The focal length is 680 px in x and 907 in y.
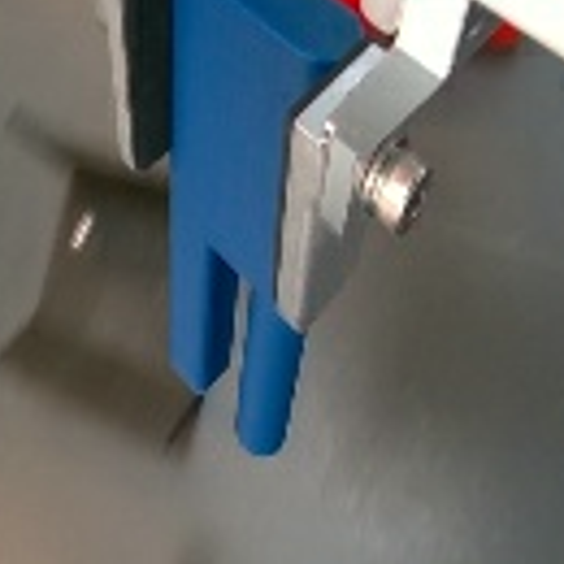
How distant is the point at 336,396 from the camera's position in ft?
1.199

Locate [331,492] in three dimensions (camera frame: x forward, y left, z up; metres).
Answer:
(0.357, -0.026, -0.083)

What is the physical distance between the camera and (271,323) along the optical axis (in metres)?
0.161

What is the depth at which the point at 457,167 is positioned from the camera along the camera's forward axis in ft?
1.219

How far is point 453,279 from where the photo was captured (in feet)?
1.186

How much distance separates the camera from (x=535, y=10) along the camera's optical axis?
75mm

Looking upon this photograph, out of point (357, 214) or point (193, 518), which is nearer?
point (357, 214)

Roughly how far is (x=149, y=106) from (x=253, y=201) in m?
0.028

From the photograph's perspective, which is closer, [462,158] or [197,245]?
[197,245]

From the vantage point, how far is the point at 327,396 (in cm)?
36.6

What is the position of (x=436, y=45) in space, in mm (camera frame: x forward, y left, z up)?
(105, -22, 26)

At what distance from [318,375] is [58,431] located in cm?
16.3

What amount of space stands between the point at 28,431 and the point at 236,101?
0.328 metres

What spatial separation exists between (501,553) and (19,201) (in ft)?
1.077

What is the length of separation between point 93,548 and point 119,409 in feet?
0.245

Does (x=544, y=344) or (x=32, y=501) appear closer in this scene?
(x=544, y=344)

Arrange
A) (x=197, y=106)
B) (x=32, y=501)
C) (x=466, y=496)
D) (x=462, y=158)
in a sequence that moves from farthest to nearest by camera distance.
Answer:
(x=32, y=501) > (x=462, y=158) > (x=466, y=496) > (x=197, y=106)

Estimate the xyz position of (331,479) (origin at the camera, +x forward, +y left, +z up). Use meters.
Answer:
(0.359, -0.026, -0.078)

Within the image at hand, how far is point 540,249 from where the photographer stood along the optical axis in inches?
13.96

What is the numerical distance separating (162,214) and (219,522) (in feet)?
0.455

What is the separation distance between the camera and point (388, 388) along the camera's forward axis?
36.0 centimetres

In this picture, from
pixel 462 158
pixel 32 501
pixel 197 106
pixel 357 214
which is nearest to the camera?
pixel 357 214

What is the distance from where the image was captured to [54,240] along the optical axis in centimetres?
42.5
